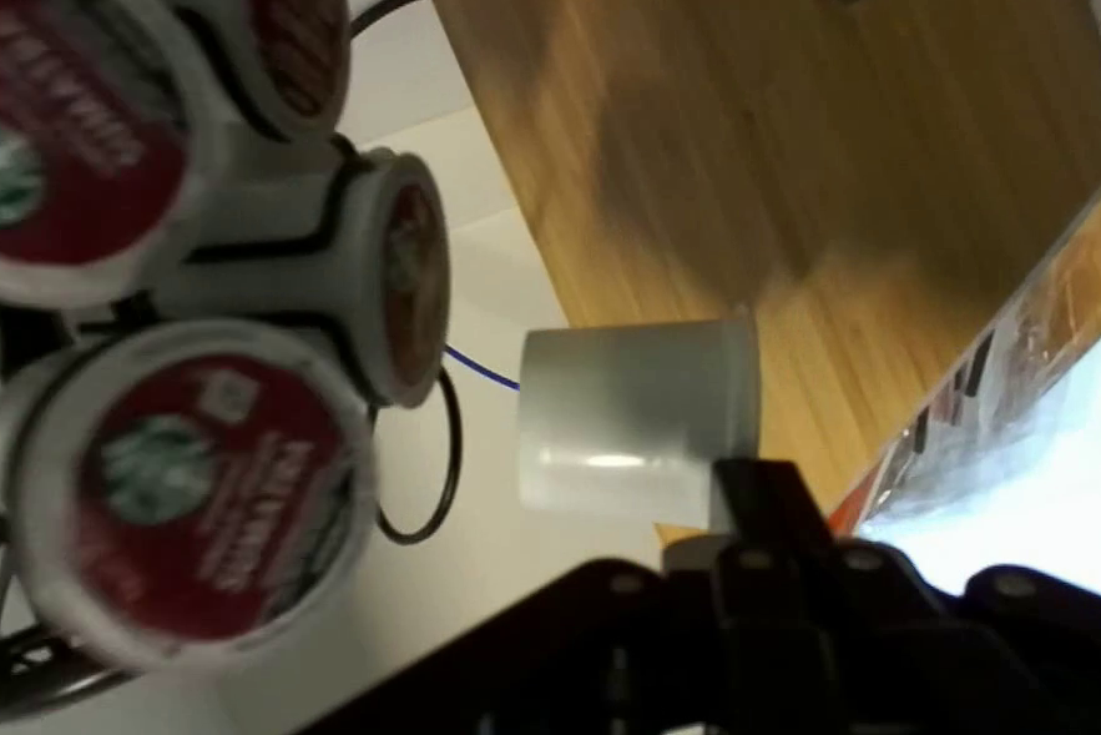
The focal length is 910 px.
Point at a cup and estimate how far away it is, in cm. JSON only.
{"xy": [630, 419], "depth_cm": 17.7}
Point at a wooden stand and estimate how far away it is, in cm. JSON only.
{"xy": [653, 131], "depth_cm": 25.7}
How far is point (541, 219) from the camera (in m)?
0.311
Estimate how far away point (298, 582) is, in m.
0.136
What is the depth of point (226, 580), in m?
0.130
